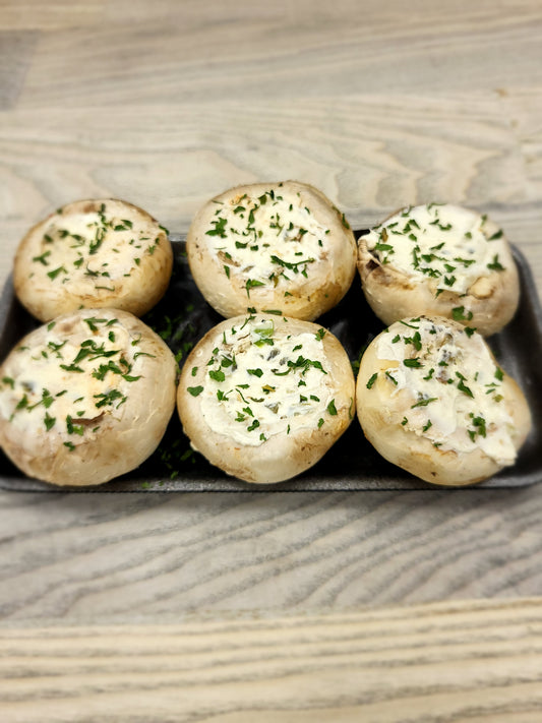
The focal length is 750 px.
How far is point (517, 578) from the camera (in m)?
0.28
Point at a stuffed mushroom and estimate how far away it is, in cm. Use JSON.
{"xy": [266, 396], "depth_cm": 26.7}
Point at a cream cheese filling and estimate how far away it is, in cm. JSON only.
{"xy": [447, 387], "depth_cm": 26.5}
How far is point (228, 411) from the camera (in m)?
0.27
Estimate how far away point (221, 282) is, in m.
0.29
